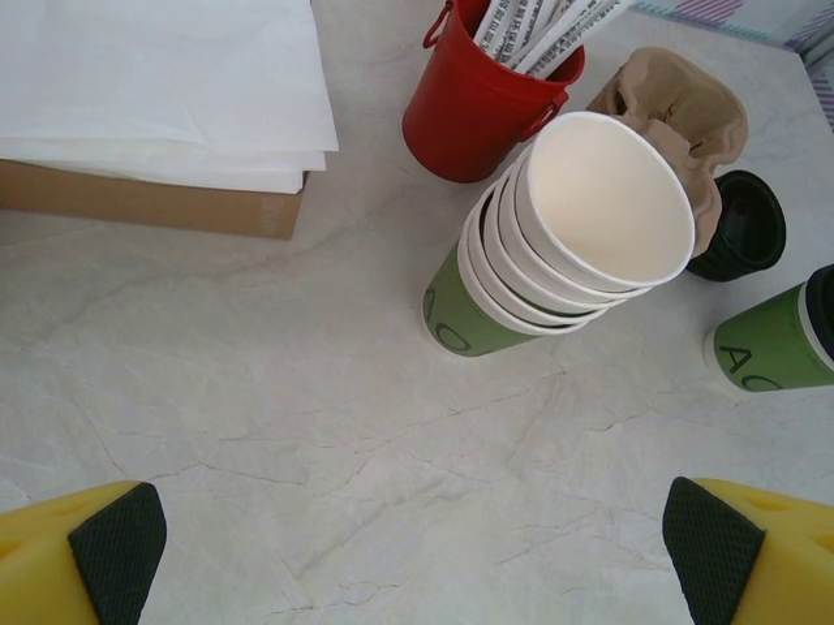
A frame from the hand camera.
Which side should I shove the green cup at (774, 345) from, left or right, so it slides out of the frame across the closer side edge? left
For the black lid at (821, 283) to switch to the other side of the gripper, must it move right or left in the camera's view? left
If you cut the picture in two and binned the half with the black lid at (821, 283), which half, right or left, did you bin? right
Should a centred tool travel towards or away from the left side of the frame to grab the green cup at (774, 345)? away from
